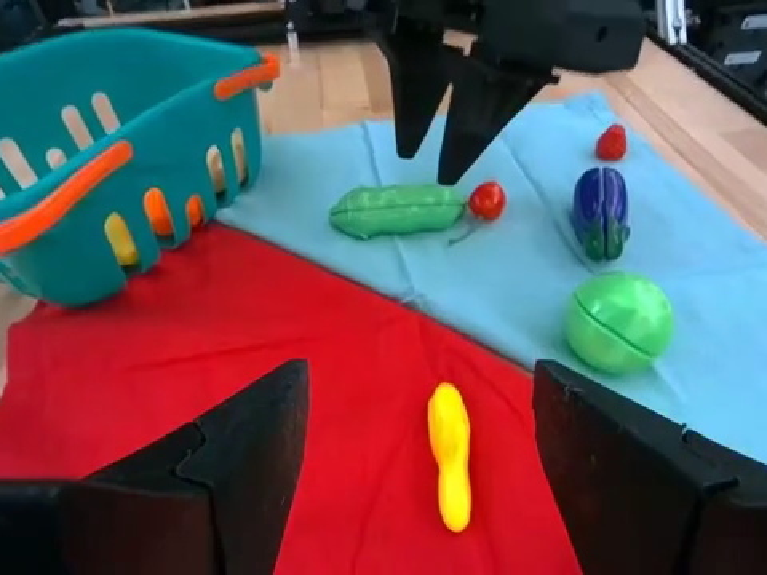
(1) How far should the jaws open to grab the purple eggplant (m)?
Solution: ~0.032 m
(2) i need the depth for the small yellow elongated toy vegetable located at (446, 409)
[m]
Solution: ~0.230 m
